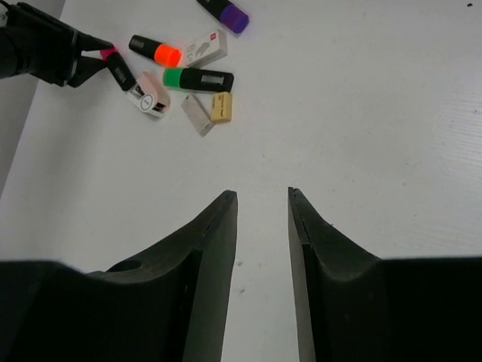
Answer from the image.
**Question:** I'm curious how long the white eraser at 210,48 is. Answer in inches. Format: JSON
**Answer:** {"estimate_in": 2.2}

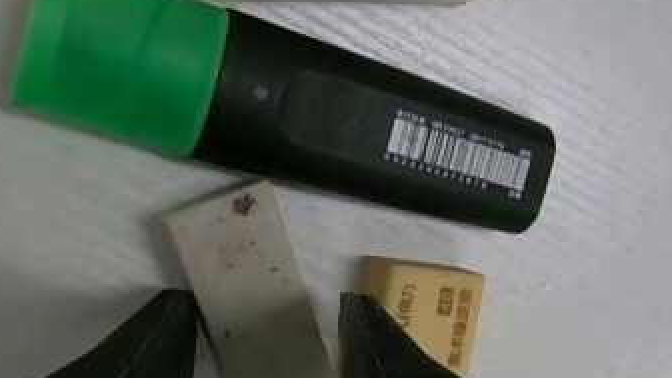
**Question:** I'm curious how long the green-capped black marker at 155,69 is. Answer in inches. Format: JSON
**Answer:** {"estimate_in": 4.1}

